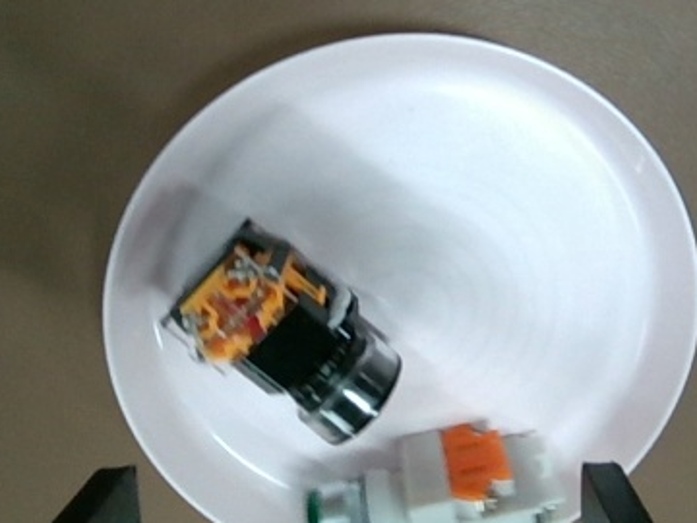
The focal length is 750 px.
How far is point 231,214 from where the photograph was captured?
0.759ft

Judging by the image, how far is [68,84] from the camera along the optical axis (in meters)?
0.222

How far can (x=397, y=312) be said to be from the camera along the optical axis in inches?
9.70

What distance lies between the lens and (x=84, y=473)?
27.1 cm

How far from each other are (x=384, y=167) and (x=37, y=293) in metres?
0.117

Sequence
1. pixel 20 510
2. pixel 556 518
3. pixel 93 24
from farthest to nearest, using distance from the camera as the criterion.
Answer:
pixel 20 510 → pixel 556 518 → pixel 93 24

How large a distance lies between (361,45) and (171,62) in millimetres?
57

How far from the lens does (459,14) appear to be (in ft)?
0.703

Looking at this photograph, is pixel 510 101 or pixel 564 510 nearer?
pixel 510 101

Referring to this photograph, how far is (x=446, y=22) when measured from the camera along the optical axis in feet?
0.707

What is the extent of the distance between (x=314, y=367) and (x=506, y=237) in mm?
72

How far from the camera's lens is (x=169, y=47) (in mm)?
218

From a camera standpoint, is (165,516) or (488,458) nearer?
(488,458)

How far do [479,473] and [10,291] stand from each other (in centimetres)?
15.9

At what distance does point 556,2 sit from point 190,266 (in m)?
0.136

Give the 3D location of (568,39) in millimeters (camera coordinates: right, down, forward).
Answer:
(66, -67, 217)

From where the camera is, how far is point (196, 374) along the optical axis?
25.1 centimetres

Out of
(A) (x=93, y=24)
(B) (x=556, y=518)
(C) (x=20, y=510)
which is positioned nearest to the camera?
(A) (x=93, y=24)

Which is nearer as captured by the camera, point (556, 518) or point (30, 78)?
point (30, 78)

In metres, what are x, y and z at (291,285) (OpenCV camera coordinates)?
(-0.016, 0.007, 0.222)

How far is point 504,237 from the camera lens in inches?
9.28

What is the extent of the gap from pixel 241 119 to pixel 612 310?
0.134 m

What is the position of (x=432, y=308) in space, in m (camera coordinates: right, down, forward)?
(0.028, 0.015, 0.246)
